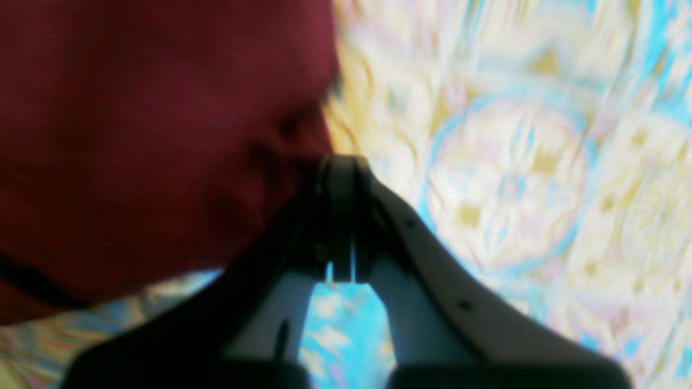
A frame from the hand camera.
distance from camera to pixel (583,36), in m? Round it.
0.13 m
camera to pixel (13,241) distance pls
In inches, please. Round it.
5 in
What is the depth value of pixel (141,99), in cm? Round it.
11 cm
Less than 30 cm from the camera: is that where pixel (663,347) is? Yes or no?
Yes
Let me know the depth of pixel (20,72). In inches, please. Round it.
4 in
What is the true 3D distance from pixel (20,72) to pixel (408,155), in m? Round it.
0.15 m
